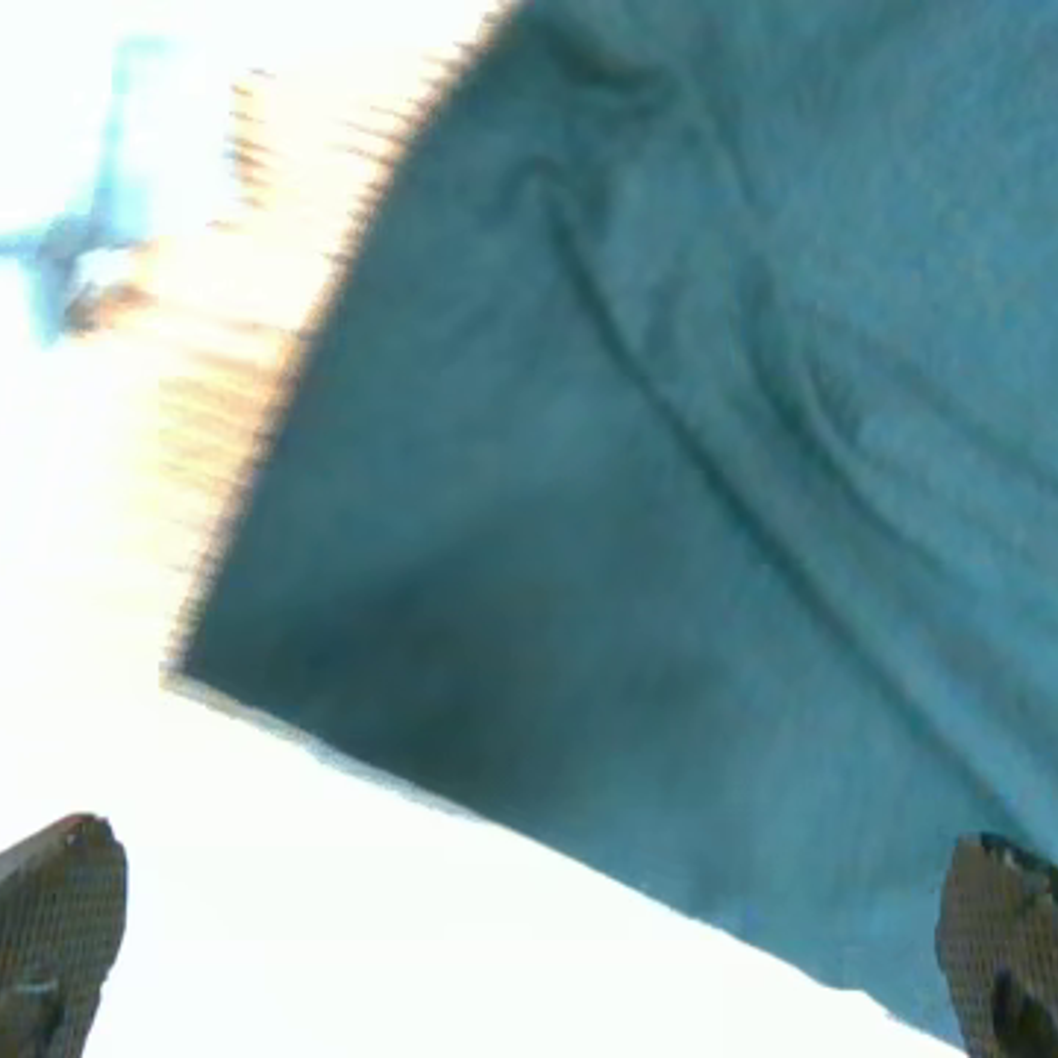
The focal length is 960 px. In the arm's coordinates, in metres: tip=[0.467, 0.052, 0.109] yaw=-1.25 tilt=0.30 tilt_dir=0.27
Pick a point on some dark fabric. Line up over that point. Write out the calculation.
Dark fabric: at (865, 509)
Where the gripper would land: (526, 598)
Offset right in the image ≈ 0.074 m
Offset up in the image ≈ 0.021 m
Image right, in the arm's axes = (cos(yaw), sin(yaw)) = (cos(-1.25), sin(-1.25)) = (0.315, -0.949)
Image up, in the arm's axes = (-sin(yaw), cos(yaw)) = (0.949, 0.315)
Move = offset right * image right + offset up * image up = 0.074 * (0.315, -0.949) + 0.021 * (0.949, 0.315) = (0.043, -0.064) m
Target = tip + move = (0.467, 0.052) + (0.043, -0.064) = (0.510, -0.012) m
Distance to move = sqrt(0.043^2 + (-0.064)^2) = 0.077 m
Lined up before the move (within 0.02 m)? 0.077 >= 0.02, so no
